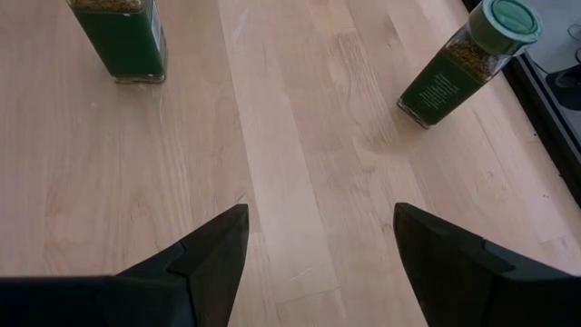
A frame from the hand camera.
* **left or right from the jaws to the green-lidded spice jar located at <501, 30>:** Right.
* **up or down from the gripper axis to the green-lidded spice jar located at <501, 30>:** Up.
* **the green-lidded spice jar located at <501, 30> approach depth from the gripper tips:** 10.8 cm.
